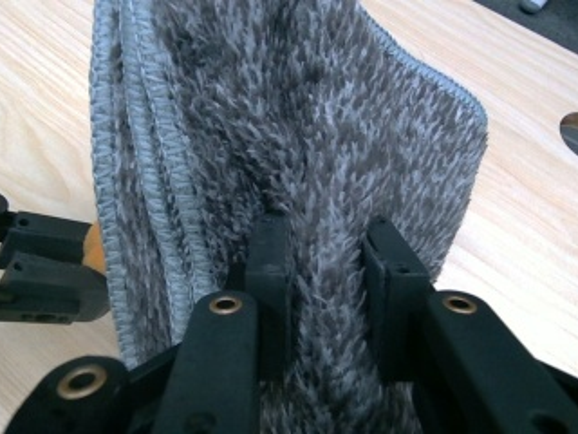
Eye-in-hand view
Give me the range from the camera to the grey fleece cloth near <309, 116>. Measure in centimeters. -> The grey fleece cloth near <309, 116> sits about 9.3cm away.
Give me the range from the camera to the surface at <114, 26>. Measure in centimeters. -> The surface at <114, 26> sits about 9.3cm away.
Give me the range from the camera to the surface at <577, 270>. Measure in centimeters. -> The surface at <577, 270> sits about 25.1cm away.
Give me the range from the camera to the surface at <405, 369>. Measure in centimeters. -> The surface at <405, 369> sits about 7.8cm away.
